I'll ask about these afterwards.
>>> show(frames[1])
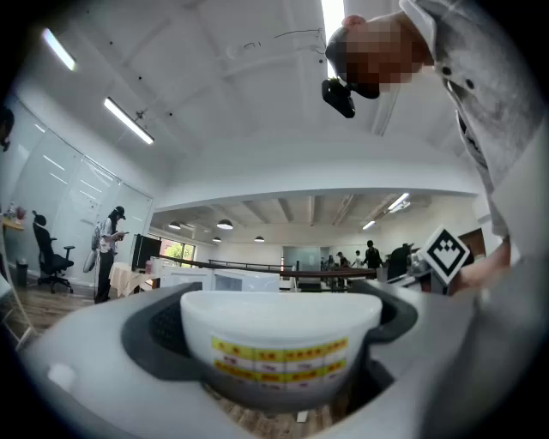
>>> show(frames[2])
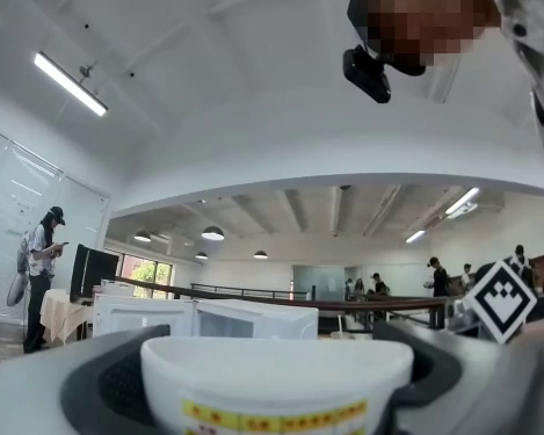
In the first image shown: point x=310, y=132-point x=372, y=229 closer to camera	Point x=310, y=132
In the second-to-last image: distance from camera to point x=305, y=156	2.09 m
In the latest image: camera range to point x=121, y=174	2.88 m
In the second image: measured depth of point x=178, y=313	0.55 m
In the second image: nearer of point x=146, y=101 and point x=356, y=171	Point x=356, y=171
